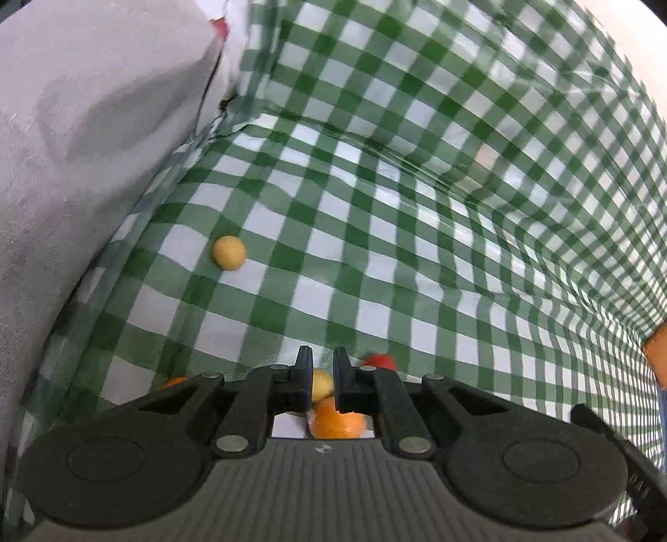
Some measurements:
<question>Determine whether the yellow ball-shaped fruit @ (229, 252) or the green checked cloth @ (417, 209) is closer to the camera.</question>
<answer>the yellow ball-shaped fruit</answer>
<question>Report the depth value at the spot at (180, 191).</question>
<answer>25.7 cm</answer>
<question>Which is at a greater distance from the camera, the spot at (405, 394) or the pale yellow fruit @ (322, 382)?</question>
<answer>the pale yellow fruit @ (322, 382)</answer>
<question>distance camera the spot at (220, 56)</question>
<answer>22.4 cm</answer>
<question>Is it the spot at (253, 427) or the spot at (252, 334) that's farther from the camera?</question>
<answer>the spot at (252, 334)</answer>
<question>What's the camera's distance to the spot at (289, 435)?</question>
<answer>20.4 cm</answer>
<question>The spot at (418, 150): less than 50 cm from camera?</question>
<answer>yes</answer>
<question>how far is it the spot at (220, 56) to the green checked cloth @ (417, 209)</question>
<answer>29.9 cm</answer>
